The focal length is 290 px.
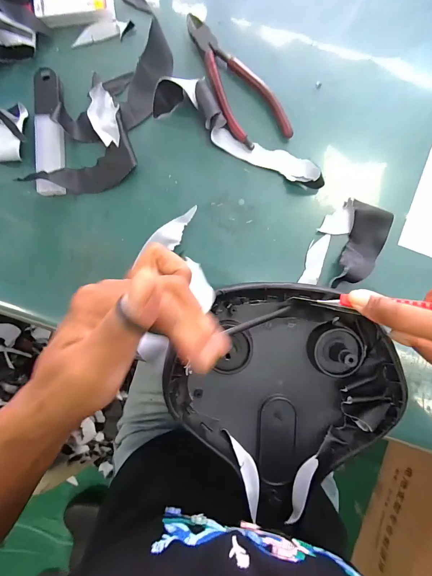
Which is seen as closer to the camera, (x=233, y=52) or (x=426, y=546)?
(x=233, y=52)

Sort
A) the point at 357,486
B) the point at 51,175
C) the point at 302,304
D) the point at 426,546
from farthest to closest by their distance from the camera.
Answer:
the point at 357,486
the point at 426,546
the point at 51,175
the point at 302,304

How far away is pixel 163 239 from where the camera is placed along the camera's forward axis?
0.277m

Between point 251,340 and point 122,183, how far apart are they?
202 millimetres

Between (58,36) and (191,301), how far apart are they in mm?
357

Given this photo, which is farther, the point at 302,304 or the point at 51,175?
the point at 51,175

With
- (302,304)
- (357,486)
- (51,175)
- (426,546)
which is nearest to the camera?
(302,304)

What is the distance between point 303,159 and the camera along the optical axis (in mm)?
295

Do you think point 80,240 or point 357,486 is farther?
point 357,486

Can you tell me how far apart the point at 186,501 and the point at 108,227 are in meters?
0.298

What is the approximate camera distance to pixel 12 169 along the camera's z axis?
29.7 centimetres

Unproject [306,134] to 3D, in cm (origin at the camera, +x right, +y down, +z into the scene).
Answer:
(9.4, -16.1, 29.9)

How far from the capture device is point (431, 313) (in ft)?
0.532

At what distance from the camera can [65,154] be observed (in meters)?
0.295

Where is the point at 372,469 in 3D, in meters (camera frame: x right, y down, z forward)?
(0.548, 0.636, 1.000)

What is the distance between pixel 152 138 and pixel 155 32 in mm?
107

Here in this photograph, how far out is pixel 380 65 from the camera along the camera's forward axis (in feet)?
1.001

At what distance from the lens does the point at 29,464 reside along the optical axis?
17.6cm

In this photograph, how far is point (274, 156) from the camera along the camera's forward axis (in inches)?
11.61

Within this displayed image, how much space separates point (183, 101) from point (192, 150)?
0.051m

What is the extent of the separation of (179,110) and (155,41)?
0.243ft

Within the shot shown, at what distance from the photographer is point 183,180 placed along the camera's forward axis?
0.978 ft

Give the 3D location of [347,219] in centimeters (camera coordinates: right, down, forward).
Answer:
(13.3, -6.9, 29.0)
